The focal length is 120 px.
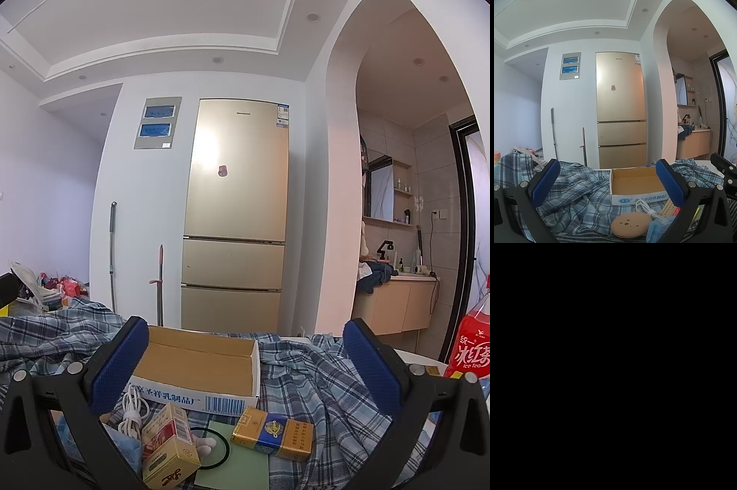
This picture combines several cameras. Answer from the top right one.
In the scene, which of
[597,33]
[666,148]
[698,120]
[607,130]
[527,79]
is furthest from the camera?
[527,79]

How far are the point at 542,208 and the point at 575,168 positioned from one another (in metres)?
0.273

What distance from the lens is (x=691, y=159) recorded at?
48.6 centimetres

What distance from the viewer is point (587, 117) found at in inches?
64.94

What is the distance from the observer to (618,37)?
1687 mm

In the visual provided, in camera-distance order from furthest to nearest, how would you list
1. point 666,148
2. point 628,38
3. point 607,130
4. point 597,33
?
point 628,38 → point 597,33 → point 666,148 → point 607,130

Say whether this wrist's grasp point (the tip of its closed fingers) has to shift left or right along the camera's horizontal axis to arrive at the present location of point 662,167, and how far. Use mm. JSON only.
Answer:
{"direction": "right", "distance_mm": 53}

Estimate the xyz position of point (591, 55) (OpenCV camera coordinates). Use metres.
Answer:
(-0.389, -1.109, 1.662)

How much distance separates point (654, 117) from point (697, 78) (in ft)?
4.865

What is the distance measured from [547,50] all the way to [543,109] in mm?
1270

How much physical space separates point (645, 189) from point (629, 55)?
1.348 metres

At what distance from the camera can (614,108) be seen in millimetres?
1180

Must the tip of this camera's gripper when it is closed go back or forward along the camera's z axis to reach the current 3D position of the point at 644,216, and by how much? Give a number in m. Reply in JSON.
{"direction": "forward", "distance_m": 0.045}

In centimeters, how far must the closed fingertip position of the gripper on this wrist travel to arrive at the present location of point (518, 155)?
15.9

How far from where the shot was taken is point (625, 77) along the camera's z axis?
1.198 metres

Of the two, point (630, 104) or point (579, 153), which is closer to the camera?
point (630, 104)

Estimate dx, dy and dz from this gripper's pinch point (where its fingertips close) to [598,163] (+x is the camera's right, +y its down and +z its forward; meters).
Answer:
(-0.241, 0.605, 1.520)

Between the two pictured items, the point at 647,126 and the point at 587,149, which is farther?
the point at 647,126

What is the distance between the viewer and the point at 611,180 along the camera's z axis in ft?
1.188

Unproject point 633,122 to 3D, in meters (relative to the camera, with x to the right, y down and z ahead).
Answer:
(0.196, 0.010, 1.204)

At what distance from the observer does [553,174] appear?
0.270ft

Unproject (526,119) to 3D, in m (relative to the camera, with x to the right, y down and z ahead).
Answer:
(-2.537, -0.090, 2.541)

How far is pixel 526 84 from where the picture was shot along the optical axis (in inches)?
96.96

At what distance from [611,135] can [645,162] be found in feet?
1.632

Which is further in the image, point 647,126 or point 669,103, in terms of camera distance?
point 647,126

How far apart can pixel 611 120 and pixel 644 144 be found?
0.450m

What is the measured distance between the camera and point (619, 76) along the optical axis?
119.0 cm
